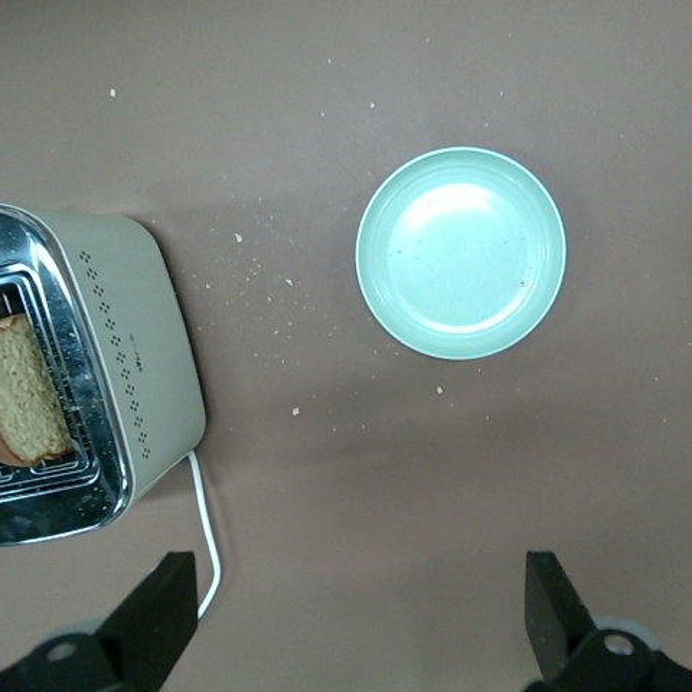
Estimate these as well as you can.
Q: If you had to point to where the beige toaster seen at 134,361 isn't, would you point left or right of centre?
A: right
Q: Scanning sideways across the image, starting from which edge, right or left, would the mint-green plate seen at 462,253 turn up sooner?
A: right
Q: Going by the picture, should the beige toaster seen at 134,361 be shifted left or right to make it less off-centre?
A: right
